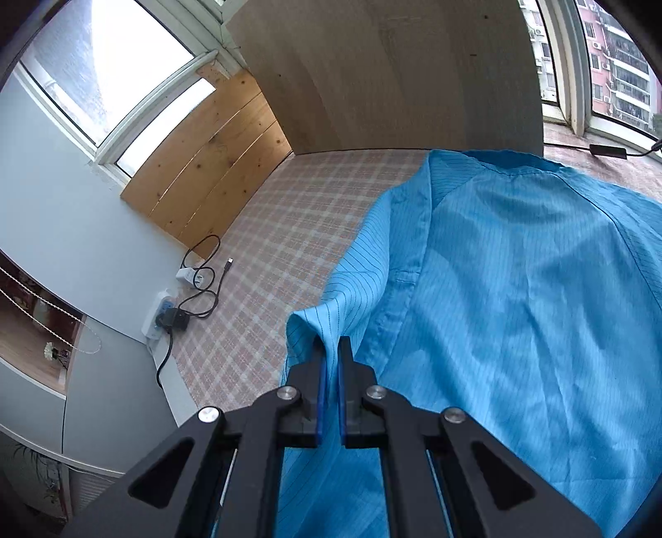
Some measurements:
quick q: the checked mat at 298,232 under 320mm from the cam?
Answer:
Nope.
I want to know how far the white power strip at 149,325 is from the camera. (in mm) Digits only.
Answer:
495
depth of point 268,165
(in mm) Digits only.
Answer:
599
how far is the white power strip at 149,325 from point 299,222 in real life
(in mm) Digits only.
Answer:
439
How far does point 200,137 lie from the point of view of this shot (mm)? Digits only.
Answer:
475
